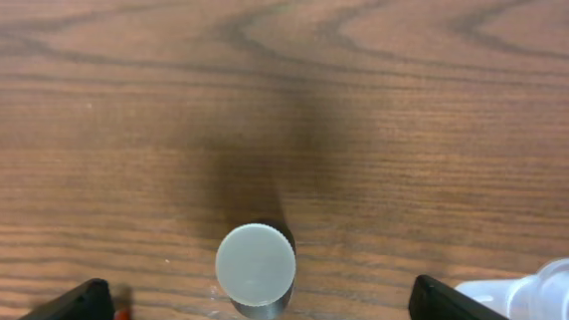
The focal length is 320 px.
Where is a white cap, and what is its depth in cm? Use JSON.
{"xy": [256, 253], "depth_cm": 11.7}
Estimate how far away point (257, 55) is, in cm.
27.5
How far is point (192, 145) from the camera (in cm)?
25.5
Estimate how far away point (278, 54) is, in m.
0.27
